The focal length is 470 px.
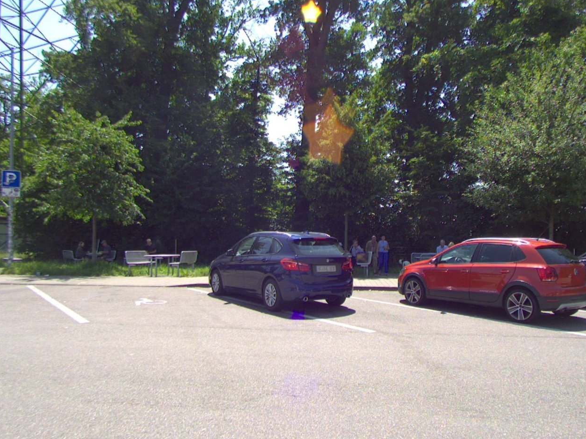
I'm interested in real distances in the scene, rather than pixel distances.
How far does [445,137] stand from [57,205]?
18.8 meters

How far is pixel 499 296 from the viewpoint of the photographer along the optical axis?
862 centimetres

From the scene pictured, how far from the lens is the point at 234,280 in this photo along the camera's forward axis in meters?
10.7

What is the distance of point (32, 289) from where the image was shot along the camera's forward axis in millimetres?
12288

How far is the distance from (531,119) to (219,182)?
16.2 m

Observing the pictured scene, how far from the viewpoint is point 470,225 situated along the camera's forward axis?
2346 cm

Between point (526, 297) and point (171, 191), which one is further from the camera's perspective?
point (171, 191)

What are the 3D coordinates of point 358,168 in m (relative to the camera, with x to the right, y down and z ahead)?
(2.56, -1.91, 18.24)

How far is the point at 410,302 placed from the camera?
406 inches

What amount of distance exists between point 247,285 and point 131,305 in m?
2.45

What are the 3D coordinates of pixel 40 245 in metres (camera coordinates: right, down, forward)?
(-16.71, 1.64, 30.89)

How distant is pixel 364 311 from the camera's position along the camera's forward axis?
30.0 feet

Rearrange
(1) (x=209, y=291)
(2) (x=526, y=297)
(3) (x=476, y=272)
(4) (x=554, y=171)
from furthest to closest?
(4) (x=554, y=171) > (1) (x=209, y=291) > (3) (x=476, y=272) > (2) (x=526, y=297)

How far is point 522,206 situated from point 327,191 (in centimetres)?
789

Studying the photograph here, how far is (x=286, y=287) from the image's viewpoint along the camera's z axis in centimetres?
893

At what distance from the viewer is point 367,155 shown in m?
17.9

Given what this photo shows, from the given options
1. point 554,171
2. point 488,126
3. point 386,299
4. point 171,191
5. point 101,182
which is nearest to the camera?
point 386,299

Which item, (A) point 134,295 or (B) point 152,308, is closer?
(B) point 152,308

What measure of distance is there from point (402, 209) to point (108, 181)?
14.5 metres

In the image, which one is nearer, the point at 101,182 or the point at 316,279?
the point at 316,279

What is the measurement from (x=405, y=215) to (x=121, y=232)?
17.8 metres

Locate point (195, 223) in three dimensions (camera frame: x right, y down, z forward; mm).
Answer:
(-5660, 237, 26968)

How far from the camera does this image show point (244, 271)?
10.3 meters
